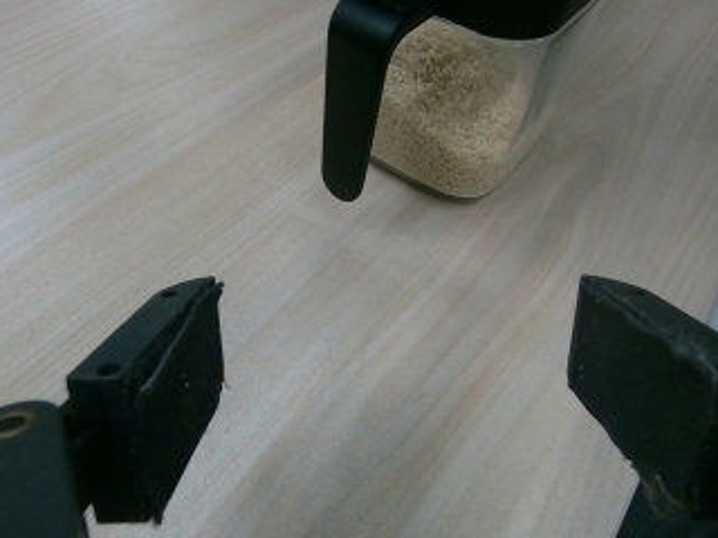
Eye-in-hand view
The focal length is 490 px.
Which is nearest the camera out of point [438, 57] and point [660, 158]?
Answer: point [438, 57]
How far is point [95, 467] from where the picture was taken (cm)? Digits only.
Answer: 6.6
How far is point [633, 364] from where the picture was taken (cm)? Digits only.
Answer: 7.6
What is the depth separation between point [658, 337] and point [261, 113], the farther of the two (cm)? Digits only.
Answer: 14.0
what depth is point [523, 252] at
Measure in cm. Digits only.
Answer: 17.3
